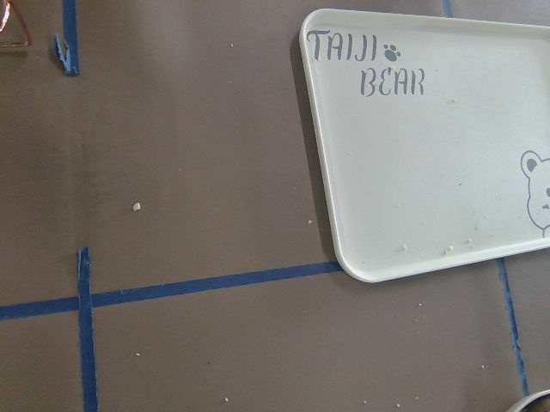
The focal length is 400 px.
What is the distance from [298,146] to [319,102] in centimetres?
5.0

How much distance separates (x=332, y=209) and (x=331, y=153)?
5.5cm

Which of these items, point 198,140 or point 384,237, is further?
point 384,237

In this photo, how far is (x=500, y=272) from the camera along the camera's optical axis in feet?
1.37

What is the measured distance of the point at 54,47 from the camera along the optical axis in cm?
30.9

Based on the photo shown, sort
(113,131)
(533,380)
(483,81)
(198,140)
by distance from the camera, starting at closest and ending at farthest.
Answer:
(113,131), (198,140), (533,380), (483,81)

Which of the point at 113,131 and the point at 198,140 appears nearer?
the point at 113,131

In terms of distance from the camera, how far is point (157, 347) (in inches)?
11.76

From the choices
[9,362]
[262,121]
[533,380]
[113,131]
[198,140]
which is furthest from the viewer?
[533,380]

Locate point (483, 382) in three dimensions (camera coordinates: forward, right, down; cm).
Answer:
(38.9, 20.3, 17.0)

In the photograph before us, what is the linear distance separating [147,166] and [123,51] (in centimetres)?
9.9

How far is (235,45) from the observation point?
0.36 meters

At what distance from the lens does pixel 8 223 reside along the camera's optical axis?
28.0cm

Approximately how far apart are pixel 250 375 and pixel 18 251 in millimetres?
194

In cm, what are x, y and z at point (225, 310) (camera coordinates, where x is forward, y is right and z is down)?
(31.9, -4.0, 8.2)

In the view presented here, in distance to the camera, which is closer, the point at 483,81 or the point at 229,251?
the point at 229,251

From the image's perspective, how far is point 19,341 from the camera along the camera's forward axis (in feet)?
0.89

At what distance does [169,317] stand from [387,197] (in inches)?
8.85

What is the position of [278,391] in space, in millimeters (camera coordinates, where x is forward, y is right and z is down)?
(322, 2, 148)

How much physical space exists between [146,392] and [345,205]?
22.4cm

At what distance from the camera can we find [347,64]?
15.56 inches

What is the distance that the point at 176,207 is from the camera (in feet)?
1.05

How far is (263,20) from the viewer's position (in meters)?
0.37
